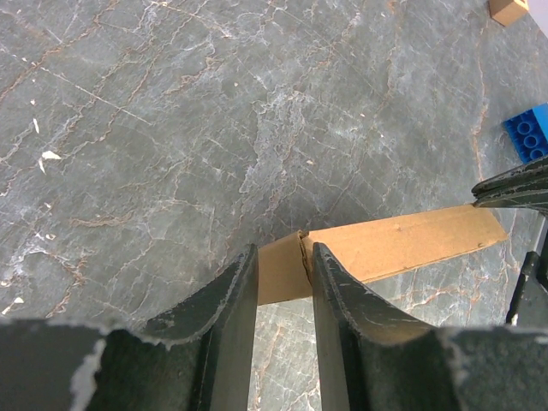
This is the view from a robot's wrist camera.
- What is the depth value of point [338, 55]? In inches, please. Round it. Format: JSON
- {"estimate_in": 12}
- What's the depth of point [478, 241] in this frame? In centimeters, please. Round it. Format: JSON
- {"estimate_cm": 19}
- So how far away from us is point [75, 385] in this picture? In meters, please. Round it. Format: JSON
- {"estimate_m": 0.03}
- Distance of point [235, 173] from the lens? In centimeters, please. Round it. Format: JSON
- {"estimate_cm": 24}
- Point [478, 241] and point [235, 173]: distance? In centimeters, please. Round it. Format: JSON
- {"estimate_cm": 15}
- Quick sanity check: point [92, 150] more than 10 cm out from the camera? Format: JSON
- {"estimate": true}
